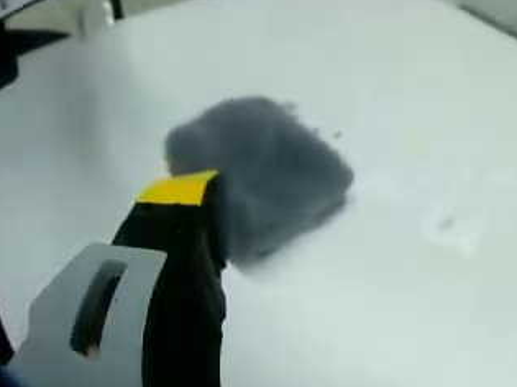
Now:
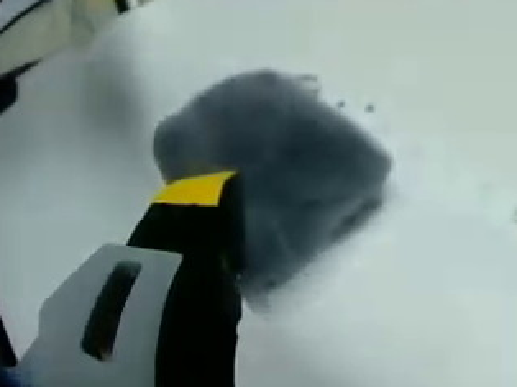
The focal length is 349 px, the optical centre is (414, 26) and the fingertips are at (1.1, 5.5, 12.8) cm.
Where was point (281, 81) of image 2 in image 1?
[270, 105]
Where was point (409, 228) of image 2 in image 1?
[365, 238]
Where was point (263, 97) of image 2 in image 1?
[258, 117]
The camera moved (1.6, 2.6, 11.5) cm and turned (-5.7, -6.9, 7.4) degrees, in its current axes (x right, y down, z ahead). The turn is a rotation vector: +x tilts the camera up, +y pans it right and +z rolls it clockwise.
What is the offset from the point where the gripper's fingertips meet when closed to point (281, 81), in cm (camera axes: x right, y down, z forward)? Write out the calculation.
Match in image 1: (270, 105)
Lens distortion: too large to triangulate
Estimated depth ≈ 33.3 cm
Right of the camera ≈ -13.5 cm
Down from the camera ≈ 5.6 cm
Offset = (right, down, depth) − fingertips = (-13.5, 5.6, 33.3) − (1.1, 5.5, 12.8) = (-14.6, 0.1, 20.5) cm
Would closing now pinch that exact spot? no
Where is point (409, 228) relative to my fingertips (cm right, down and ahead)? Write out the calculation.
Match in image 1: (365, 238)
Lens distortion: too large to triangulate
Estimated depth ≈ 26.9 cm
Right of the camera ≈ -0.4 cm
Down from the camera ≈ 17.8 cm
Offset = (right, down, depth) − fingertips = (-0.4, 17.8, 26.9) − (1.1, 5.5, 12.8) = (-1.5, 12.3, 14.1) cm
Would closing now pinch that exact spot? no
